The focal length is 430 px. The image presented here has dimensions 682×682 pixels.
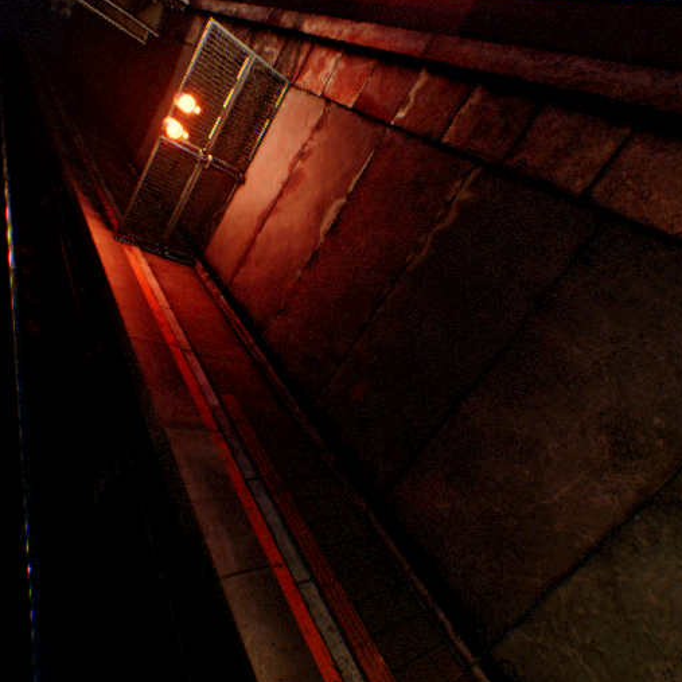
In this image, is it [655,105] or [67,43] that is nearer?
[655,105]

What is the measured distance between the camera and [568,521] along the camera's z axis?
4.67 m

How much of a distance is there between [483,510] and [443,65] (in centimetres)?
644

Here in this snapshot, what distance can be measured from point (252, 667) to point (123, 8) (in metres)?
20.6

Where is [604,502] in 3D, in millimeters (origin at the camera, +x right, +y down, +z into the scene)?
(2622, 1605, 4485)

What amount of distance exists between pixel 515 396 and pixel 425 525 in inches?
79.9

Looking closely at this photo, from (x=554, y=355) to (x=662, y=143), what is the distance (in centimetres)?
248

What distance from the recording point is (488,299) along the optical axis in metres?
5.68

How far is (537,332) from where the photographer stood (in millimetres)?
5205

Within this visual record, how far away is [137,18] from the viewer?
51.8ft

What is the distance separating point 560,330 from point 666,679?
3.28 metres

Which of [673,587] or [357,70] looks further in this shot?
[357,70]

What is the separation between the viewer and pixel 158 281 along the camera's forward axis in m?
8.86

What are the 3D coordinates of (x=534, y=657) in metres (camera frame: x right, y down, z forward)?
(1.99, 3.26, 4.64)

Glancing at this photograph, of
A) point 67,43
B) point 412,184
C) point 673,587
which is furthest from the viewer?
point 67,43

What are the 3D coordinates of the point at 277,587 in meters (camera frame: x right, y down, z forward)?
(-0.65, 2.46, 4.36)

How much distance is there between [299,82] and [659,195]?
305 inches

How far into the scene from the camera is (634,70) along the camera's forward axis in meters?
4.82

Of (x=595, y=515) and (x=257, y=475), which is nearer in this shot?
(x=595, y=515)

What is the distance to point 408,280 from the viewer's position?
6562mm

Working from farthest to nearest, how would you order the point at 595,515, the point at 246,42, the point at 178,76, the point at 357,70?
1. the point at 178,76
2. the point at 246,42
3. the point at 357,70
4. the point at 595,515

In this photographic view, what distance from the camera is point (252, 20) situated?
11.2m

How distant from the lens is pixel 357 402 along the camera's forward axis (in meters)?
6.78
